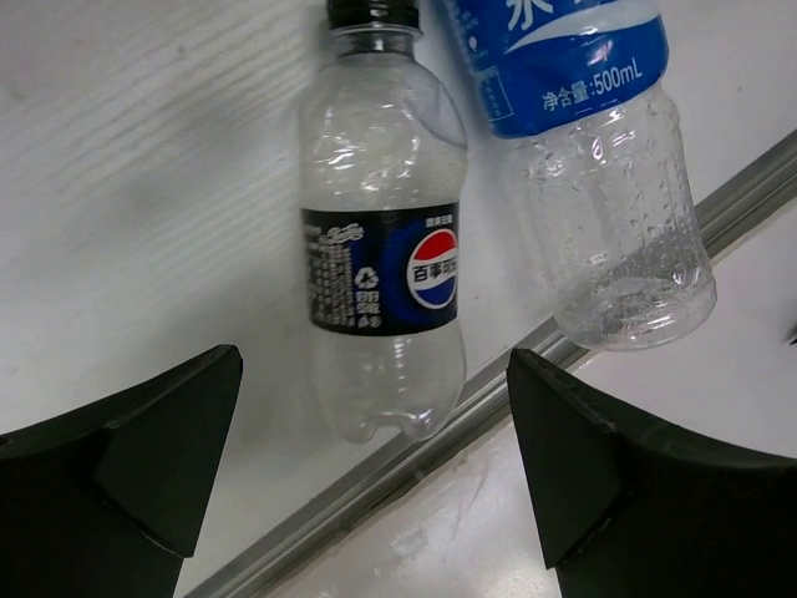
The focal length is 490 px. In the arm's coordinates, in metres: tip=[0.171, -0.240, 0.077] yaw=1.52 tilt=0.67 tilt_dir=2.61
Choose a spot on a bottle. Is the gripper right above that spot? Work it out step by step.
Bottle: at (382, 161)
Spot straight below the gripper: (361, 345)
Offset right in the picture ≈ 0.008 m
Offset up in the picture ≈ 0.057 m
Picture right, in the arm's axes = (cos(yaw), sin(yaw)) = (cos(1.52), sin(1.52)) = (0.051, 0.999)
Picture up, in the arm's axes = (-sin(yaw), cos(yaw)) = (-0.999, 0.051)
Move = offset right × picture right + offset up × picture up = 0.008 × (0.051, 0.999) + 0.057 × (-0.999, 0.051) = (-0.057, 0.011) m
New position = tip + move = (0.171, -0.240) + (-0.057, 0.011) = (0.114, -0.229) m
Distance to move = √((-0.057)² + 0.011²) = 0.058 m
Lined up (within 0.02 m)? 0.058 ≥ 0.02, so no
